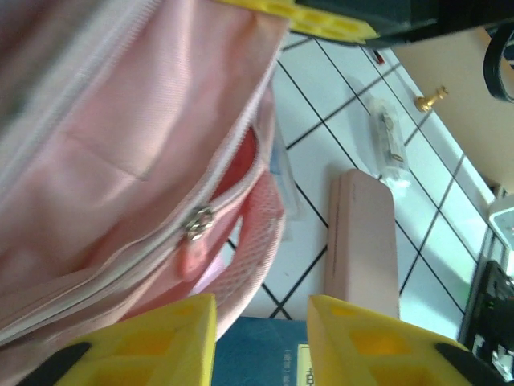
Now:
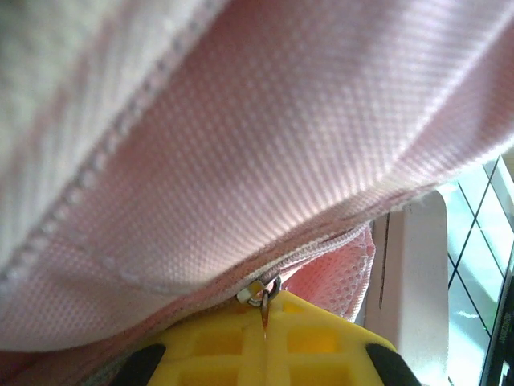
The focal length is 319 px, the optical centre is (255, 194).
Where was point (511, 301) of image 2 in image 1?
[485, 283]
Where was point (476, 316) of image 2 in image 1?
[446, 295]
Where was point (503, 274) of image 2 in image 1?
[475, 259]
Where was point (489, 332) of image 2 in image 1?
[462, 309]
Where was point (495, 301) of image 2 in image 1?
[466, 281]
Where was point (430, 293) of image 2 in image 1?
[378, 264]
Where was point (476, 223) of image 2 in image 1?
[441, 215]
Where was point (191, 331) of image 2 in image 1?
on the gripper
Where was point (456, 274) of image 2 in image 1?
[420, 257]
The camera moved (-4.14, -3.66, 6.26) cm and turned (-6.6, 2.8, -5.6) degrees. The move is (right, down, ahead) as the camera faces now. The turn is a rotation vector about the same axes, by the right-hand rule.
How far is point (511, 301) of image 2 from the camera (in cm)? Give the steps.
Match in image 1: (485, 283)
Lens distortion: small
With the camera's turn undone = (485, 283) rotated by (6.6, -2.8, 5.6) degrees = (449, 262)
Shift in x = 449 - 511 = -62 px
Pixels from centre = 449 - 255 = 194 px
Depth = (focal length · move right - pixels from centre · move ahead) / shift = (319 · (-4.14) - 194 · 6.26) / (-62) = (-1320.66 - 1214.44) / (-62) = -2535.1 / (-62) = 40.9 cm
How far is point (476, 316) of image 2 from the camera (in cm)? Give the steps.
Match in image 1: (446, 295)
Lens distortion: small
With the camera's turn undone = (446, 295) rotated by (6.6, -2.8, 5.6) degrees = (412, 270)
Shift in x = 412 - 476 = -64 px
Pixels from centre = 412 - 255 = 157 px
Depth = (focal length · move right - pixels from centre · move ahead) / shift = (319 · (-4.14) - 157 · 6.26) / (-64) = (-1320.66 - 982.82) / (-64) = -2303.48 / (-64) = 36.0 cm
